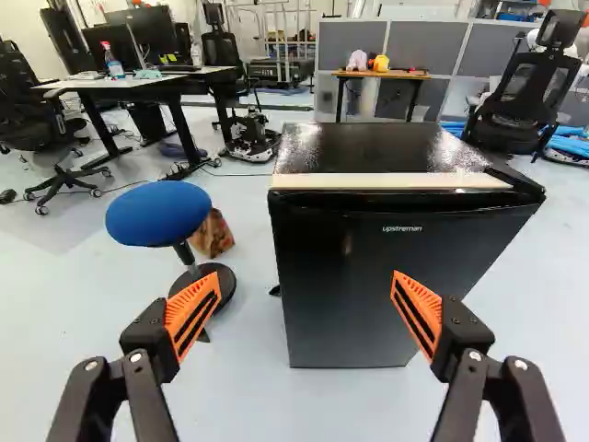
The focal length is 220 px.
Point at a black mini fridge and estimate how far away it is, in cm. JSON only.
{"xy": [386, 148], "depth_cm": 50.3}
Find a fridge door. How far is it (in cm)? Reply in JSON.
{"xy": [368, 286], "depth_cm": 50.4}
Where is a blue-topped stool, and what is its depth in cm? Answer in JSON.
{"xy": [158, 215], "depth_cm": 66.0}
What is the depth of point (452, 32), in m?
2.249
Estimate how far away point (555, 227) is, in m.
1.479
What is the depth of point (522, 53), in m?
1.253
